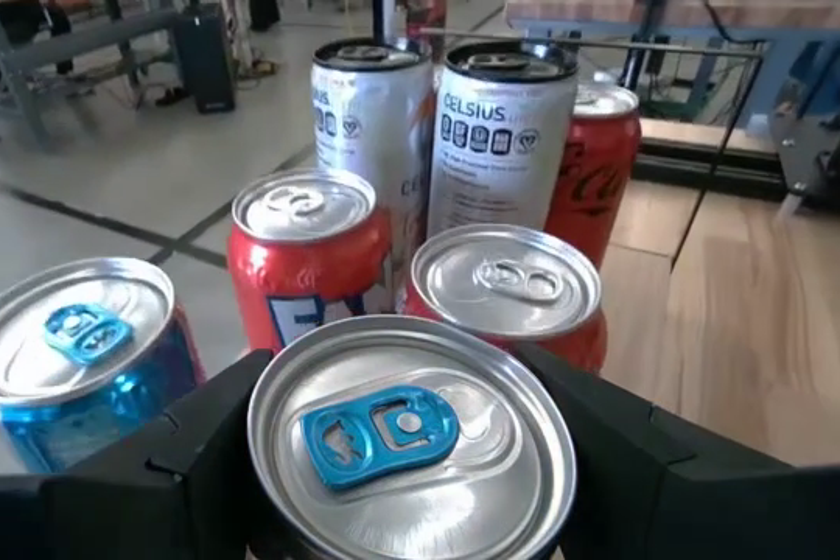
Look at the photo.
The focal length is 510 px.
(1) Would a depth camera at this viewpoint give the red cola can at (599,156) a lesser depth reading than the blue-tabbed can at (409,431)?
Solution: no
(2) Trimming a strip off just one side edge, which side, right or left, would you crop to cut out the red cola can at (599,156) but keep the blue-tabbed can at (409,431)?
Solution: right
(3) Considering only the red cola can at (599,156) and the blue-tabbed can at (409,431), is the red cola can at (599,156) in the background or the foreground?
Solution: the background
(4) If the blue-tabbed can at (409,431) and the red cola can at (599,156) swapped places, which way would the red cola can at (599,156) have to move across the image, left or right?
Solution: left
